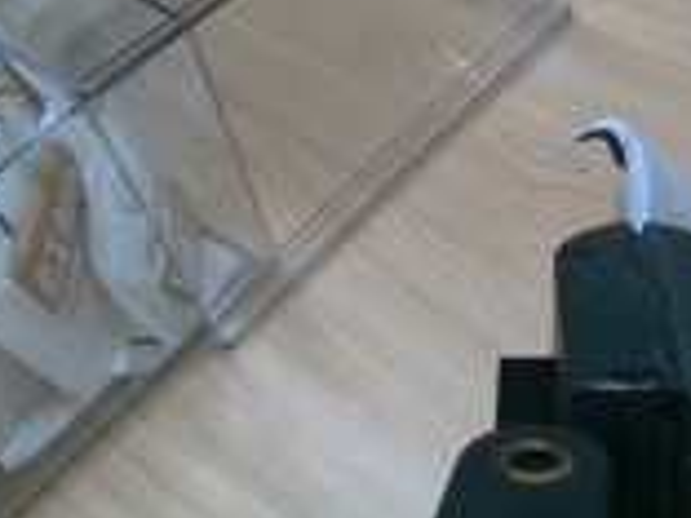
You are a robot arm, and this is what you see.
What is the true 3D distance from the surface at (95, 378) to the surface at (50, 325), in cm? about 2.7 centimetres
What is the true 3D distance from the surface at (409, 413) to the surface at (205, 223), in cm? about 7.8 centimetres
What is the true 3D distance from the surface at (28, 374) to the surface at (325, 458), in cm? about 7.9 centimetres
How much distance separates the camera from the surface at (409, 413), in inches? about 11.1 inches
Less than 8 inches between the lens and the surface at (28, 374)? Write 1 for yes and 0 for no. 0
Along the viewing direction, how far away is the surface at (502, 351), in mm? about 287 millimetres
